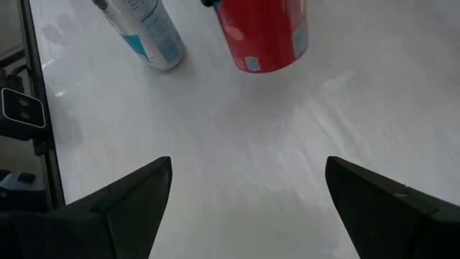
1. Does the red can seen at (x=262, y=24) appear on the right-hand side relative to the gripper?
a: Yes
b: No
a
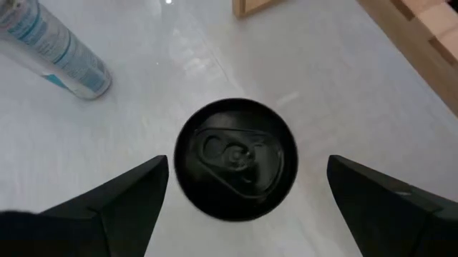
2. Does the white can seen at (x=40, y=43) appear on the right-hand side relative to the gripper?
a: Yes
b: No
b
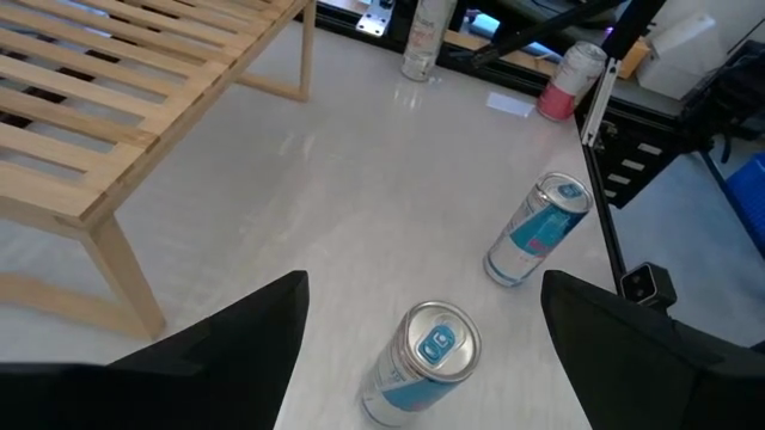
3. Does the slim silver canned beverage seen at (x=432, y=352) appear on the right-hand side relative to the gripper?
a: No
b: Yes
b
